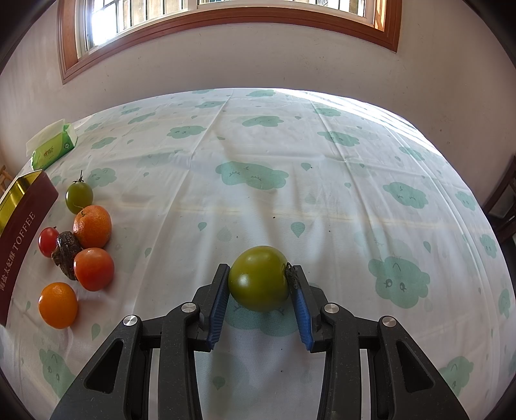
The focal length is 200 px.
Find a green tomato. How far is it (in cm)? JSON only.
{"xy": [257, 282], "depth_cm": 9.6}
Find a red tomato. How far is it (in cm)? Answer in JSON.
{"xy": [94, 266], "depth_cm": 9.9}
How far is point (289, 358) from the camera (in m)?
0.093
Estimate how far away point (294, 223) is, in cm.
15.7
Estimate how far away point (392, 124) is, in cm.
34.9
